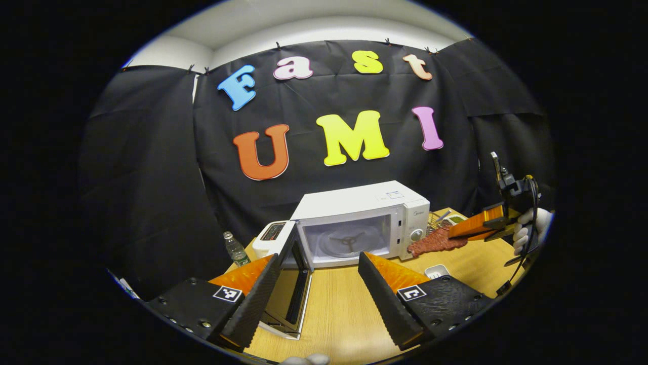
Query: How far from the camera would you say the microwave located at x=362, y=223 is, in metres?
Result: 0.643 metres
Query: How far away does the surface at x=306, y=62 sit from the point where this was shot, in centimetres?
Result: 65.7 centimetres
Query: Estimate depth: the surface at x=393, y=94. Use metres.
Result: 0.702 metres
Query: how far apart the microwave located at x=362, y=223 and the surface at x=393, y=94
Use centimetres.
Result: 77.9 centimetres
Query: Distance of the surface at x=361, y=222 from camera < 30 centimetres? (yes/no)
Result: no
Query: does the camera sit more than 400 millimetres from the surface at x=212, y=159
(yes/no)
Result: yes
